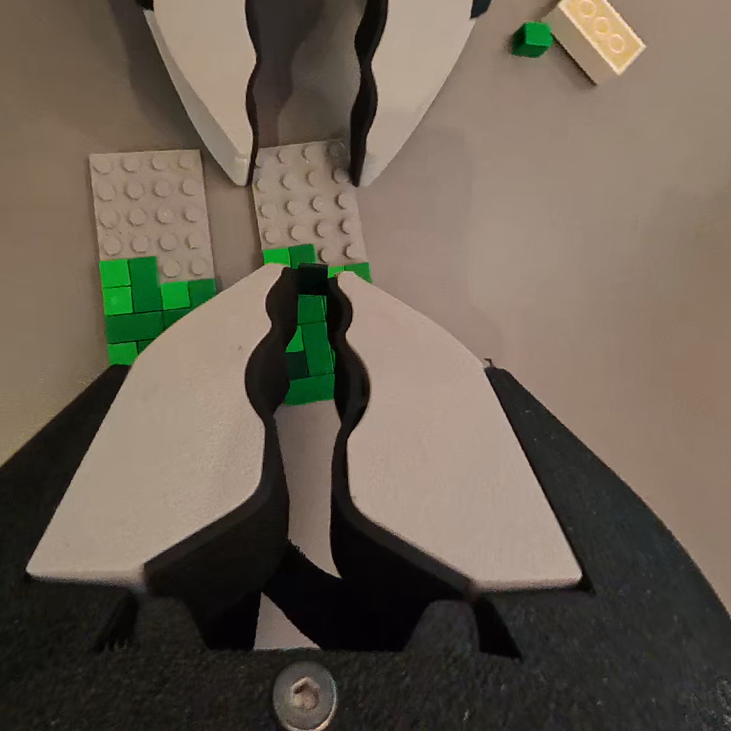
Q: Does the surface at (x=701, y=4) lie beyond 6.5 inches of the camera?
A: yes
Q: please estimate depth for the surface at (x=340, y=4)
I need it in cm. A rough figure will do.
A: ~17 centimeters
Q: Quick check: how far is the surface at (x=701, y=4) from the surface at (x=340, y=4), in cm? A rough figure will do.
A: ~14 centimeters
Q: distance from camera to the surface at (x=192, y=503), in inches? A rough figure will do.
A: ~3 inches
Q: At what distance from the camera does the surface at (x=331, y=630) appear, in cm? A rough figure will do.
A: ~18 centimeters
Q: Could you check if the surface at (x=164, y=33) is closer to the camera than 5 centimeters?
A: no
